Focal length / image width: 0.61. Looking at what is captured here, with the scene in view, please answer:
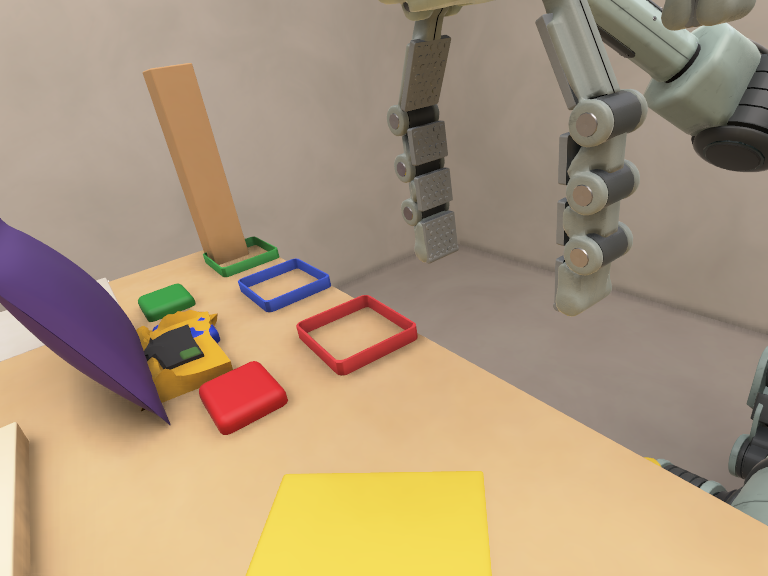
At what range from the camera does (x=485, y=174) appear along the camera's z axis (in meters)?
2.271

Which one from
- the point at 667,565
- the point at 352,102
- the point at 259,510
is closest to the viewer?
the point at 667,565

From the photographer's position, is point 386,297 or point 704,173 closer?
point 704,173

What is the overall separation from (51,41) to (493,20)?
157.3 cm

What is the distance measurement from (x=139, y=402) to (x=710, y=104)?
0.600 meters

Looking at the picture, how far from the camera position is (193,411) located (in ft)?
1.358

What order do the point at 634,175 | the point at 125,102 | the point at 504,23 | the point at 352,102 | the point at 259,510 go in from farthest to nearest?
the point at 352,102, the point at 504,23, the point at 125,102, the point at 259,510, the point at 634,175

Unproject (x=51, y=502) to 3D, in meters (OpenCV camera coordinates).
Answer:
(-0.240, 0.155, 0.343)

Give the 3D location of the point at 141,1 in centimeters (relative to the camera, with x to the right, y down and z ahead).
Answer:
(-80.8, -95.5, 158.8)

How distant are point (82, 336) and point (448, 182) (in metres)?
0.299

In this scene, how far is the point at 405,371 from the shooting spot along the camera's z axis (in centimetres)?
41.9

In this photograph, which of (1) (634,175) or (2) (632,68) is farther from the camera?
(2) (632,68)

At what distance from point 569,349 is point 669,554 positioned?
1468 mm

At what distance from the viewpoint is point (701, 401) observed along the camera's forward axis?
1.324 metres

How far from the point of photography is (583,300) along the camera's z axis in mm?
188

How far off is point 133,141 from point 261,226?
571 millimetres

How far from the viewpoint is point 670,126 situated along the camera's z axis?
153.8cm

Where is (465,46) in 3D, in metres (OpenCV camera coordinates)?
(0.357, -1.057, 2.085)

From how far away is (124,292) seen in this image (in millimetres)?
694

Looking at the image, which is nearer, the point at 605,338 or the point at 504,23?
the point at 605,338

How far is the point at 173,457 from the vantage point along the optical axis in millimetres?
366

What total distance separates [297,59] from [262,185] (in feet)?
1.733

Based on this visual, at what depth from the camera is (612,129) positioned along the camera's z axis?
0.504 feet
